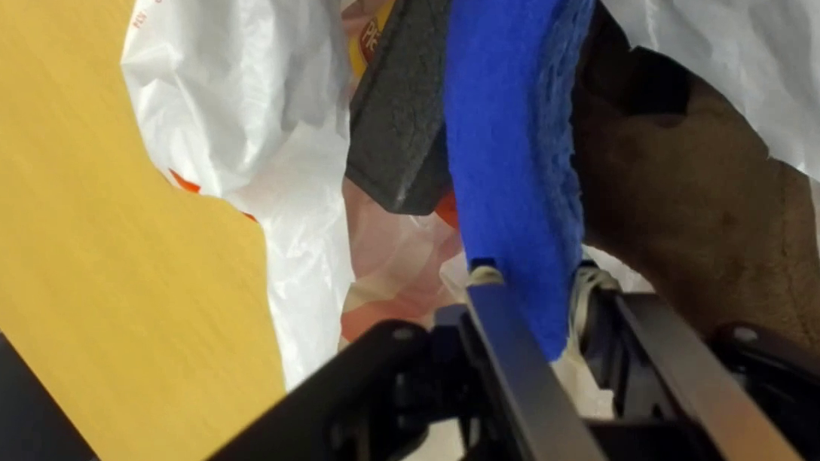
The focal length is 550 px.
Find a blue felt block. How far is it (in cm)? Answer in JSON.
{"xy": [523, 11], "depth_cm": 14.3}
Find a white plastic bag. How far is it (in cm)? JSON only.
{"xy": [767, 15], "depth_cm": 16.7}
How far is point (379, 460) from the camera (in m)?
0.112
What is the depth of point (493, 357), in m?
0.103
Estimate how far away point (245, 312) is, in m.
0.445
